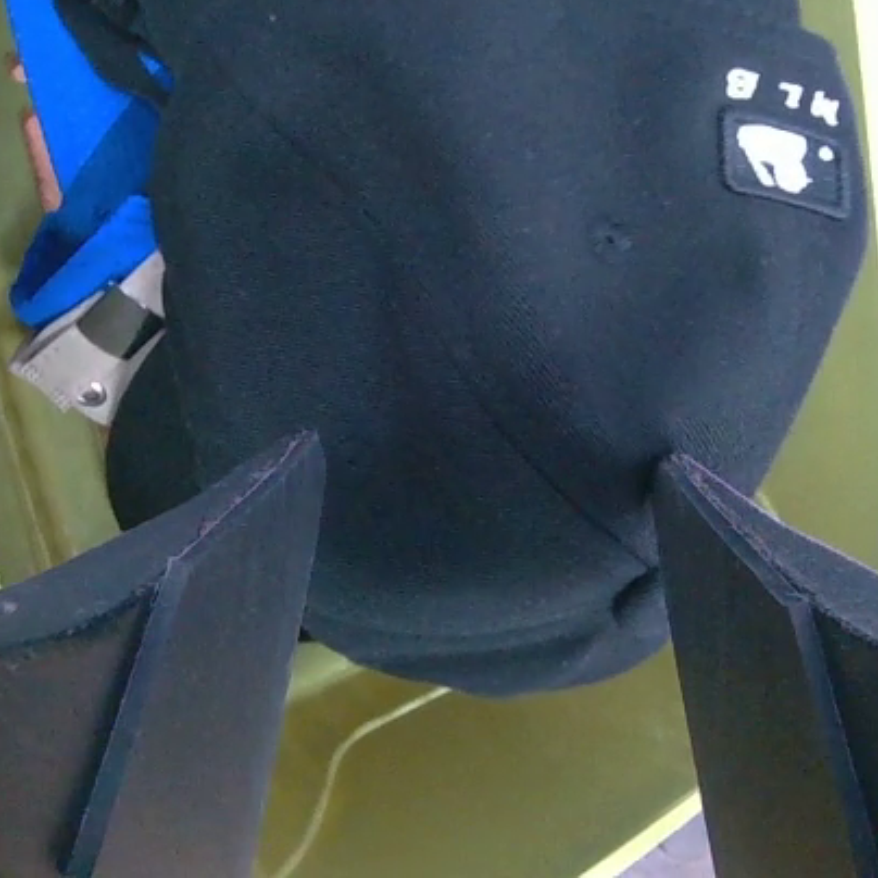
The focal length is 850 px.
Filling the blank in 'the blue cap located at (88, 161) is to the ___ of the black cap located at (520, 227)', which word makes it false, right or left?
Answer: right
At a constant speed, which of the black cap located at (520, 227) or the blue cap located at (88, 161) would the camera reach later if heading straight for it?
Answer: the blue cap
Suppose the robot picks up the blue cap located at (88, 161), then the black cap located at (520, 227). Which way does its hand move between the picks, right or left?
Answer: right
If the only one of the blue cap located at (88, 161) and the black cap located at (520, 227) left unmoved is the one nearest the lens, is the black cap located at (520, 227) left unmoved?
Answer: yes
